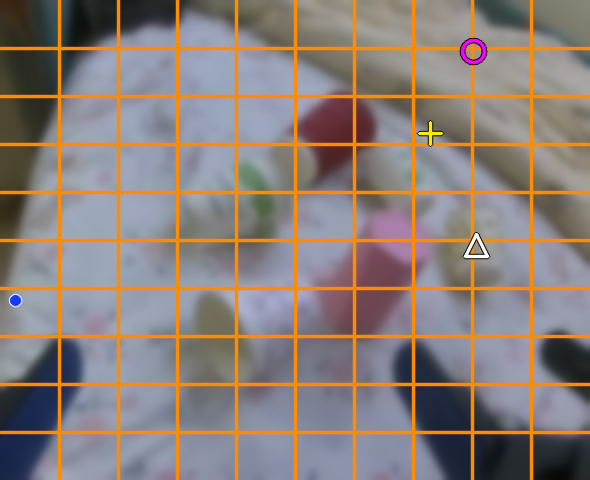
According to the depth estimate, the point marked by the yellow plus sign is 54.2 cm from the camera.
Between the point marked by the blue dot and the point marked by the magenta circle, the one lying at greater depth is the point marked by the magenta circle.
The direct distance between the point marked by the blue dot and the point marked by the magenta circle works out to 104.3 cm.
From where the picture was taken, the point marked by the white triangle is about 34.4 cm away.
